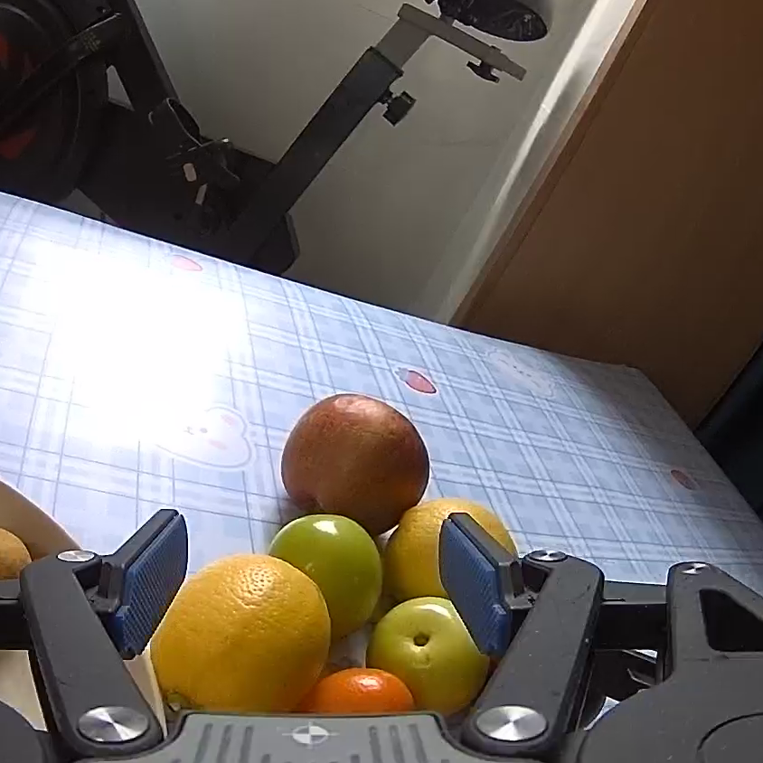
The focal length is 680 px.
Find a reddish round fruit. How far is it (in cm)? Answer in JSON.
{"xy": [353, 456], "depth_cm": 28.5}
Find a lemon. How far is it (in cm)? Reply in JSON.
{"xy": [242, 639], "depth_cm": 18.6}
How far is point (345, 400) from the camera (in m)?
0.30
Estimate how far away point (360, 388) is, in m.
0.43
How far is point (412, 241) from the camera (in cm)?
134.9
